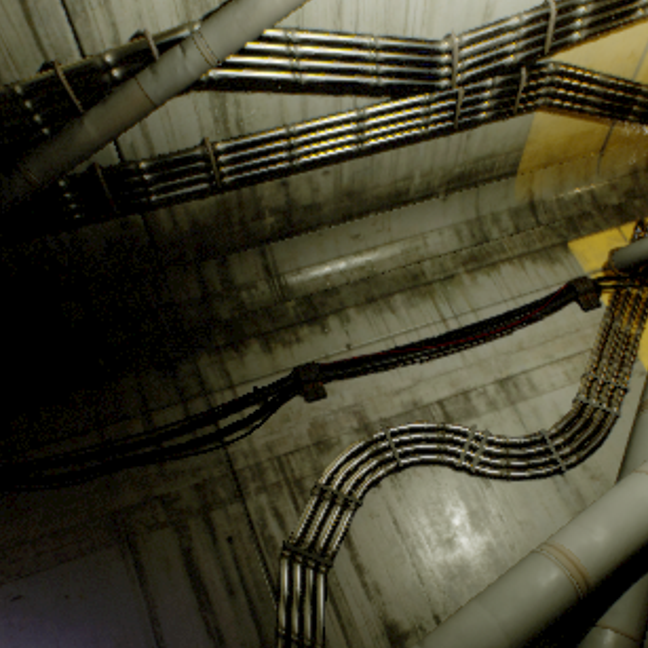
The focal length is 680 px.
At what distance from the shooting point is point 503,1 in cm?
570

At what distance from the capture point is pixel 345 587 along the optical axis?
17.6 ft

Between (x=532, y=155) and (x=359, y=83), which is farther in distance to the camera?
(x=532, y=155)

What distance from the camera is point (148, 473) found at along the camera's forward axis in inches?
236

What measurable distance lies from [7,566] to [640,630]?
506 centimetres

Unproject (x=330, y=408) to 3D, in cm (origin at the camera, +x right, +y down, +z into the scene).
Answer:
(7, 83, 633)

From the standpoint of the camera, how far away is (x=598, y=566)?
4255mm

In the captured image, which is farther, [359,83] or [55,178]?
[359,83]

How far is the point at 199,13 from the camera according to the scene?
196 inches

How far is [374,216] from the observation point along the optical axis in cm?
711

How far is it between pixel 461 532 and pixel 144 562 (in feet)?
8.89

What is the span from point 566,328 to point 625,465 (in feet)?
5.99

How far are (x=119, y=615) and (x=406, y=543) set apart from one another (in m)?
2.43

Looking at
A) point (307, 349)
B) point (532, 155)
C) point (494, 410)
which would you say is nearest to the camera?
point (494, 410)

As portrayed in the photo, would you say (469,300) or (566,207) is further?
(566,207)

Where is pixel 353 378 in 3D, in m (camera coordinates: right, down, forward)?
(0.30, 0.57, 6.51)

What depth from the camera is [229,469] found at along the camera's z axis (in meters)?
6.00

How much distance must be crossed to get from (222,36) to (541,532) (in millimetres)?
4477

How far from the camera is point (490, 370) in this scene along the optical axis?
653cm

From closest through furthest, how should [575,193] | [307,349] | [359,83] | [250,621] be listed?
[250,621] → [359,83] → [307,349] → [575,193]

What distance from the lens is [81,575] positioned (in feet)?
18.0

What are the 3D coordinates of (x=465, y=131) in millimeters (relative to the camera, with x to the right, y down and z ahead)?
(1347, -1706, 6646)

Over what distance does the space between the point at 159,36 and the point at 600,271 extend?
4.77 meters
